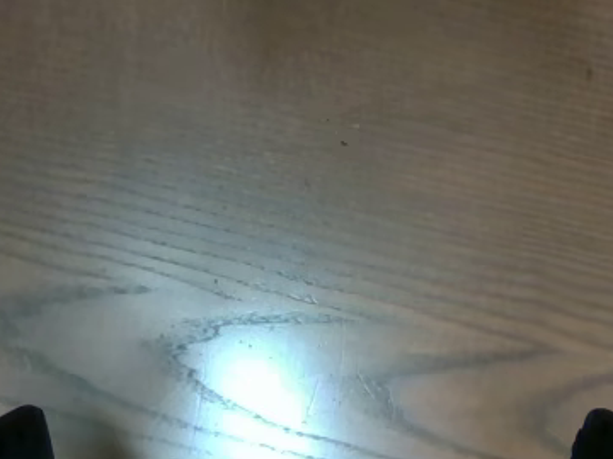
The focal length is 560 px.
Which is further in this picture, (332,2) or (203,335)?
(203,335)

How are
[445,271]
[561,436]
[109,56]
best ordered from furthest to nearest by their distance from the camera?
1. [561,436]
2. [445,271]
3. [109,56]

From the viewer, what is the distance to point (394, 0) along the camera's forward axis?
0.842ft

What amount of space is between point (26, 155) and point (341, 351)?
7.25 inches

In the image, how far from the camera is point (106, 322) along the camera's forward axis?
0.28 metres

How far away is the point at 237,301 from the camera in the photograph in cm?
28.5

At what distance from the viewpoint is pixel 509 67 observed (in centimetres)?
26.6

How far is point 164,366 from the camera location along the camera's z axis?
29.1cm

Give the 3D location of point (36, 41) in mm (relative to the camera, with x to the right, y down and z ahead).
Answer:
(-122, -85, 251)

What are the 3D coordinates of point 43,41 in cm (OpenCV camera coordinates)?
(-11.9, -8.5, 25.1)

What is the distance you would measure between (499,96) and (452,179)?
0.150 ft

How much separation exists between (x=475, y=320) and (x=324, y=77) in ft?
0.49

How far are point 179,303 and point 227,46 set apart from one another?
0.13 metres

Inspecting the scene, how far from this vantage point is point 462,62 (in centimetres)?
26.5

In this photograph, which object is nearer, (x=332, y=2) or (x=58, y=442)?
(x=332, y=2)

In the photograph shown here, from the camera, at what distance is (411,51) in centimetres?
26.2

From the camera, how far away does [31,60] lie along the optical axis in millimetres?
253

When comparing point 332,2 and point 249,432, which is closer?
point 332,2

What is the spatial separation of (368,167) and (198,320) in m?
0.12

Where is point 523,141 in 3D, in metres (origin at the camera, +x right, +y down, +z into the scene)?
(0.108, -0.043, 0.275)

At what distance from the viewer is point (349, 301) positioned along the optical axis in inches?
11.37

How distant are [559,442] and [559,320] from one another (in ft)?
0.26

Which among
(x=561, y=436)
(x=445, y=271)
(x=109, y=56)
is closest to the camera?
(x=109, y=56)
